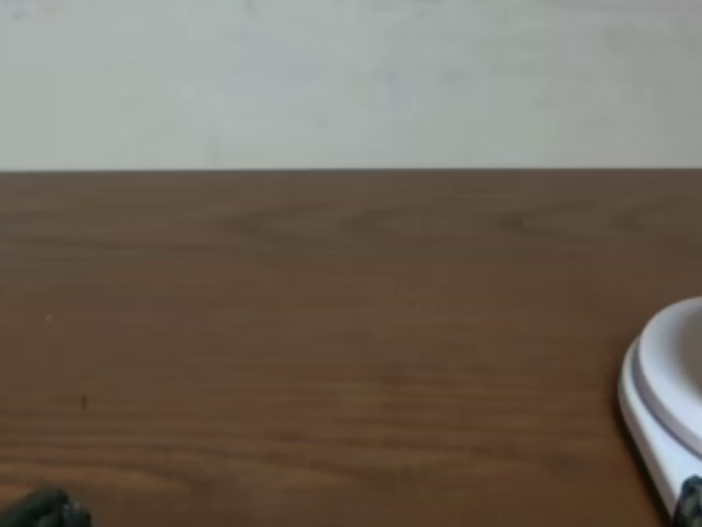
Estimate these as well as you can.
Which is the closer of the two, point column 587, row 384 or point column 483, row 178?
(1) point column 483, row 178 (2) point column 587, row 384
2
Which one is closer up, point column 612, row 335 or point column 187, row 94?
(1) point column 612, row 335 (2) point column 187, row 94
1
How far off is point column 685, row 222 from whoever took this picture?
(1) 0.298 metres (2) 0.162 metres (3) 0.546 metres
3
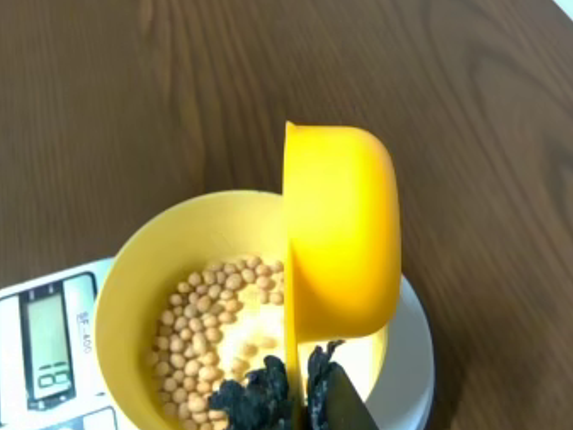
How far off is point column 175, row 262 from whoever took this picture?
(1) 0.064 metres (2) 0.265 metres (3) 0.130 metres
2
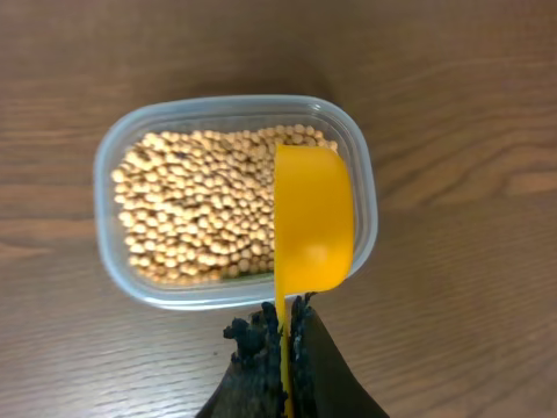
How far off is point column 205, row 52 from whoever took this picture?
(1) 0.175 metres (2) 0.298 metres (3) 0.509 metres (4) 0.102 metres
2
